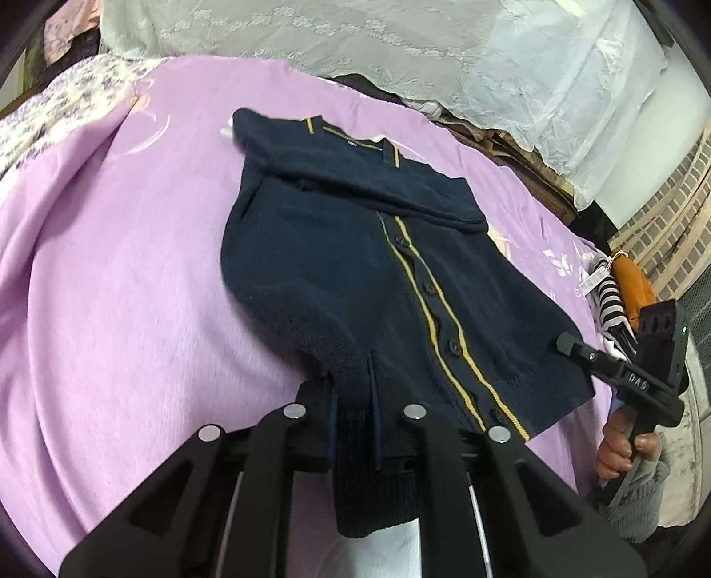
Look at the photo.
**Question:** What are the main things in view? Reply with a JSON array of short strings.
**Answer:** ["navy garment with yellow trim", "lilac sheet", "white lace-patterned cover", "black gripper in the foreground", "black gripping device at the right", "hand", "black and white striped fabric", "orange fabric"]

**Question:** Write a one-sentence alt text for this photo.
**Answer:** A black gripper holds part of a dark navy buttoned garment with yellow trim, spread on a lilac sheet, while a hand at the right holds another black gripping device.

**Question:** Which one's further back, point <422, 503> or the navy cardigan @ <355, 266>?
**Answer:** navy cardigan @ <355, 266>

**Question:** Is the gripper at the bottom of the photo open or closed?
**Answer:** Mostly closed, pinching fabric

